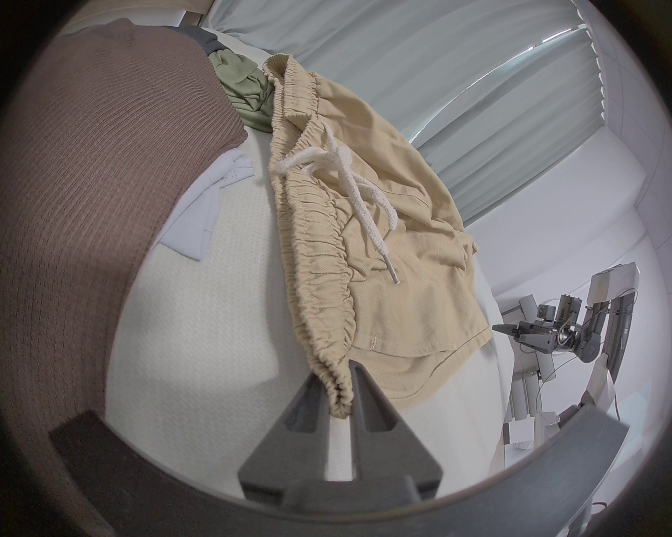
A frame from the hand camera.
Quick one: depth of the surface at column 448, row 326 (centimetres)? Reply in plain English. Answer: Relative to the camera, the surface at column 448, row 326 sits at a depth of 16.4 cm.
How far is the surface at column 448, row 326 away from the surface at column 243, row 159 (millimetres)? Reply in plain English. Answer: The vector from the surface at column 448, row 326 to the surface at column 243, row 159 has a length of 227 mm.
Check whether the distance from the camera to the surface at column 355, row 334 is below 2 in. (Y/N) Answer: N
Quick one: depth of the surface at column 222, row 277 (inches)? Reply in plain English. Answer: Looking through the camera, the surface at column 222, row 277 is about 2.7 in away.
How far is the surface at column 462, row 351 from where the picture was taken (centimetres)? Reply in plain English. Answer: The surface at column 462, row 351 has a depth from the camera of 15.8 cm.
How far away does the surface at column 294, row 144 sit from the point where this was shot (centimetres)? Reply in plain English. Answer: The depth of the surface at column 294, row 144 is 11.6 cm.
